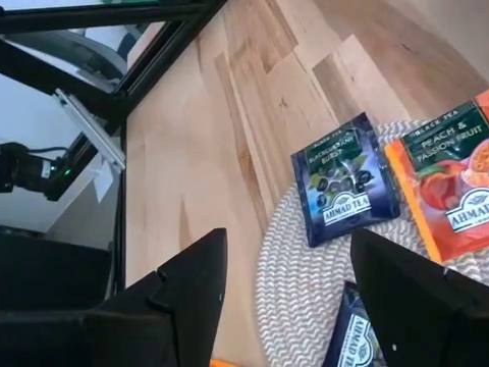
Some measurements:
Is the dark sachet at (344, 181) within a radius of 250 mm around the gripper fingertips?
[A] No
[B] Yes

B

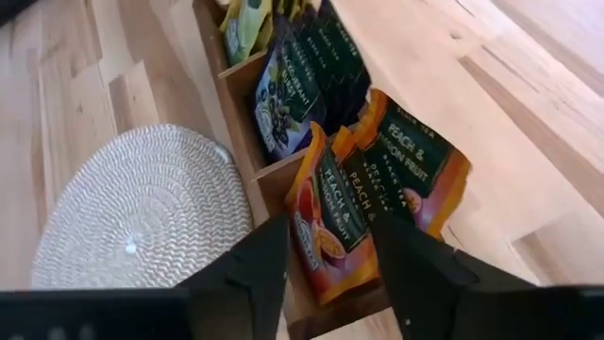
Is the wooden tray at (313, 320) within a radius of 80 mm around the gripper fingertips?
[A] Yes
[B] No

A

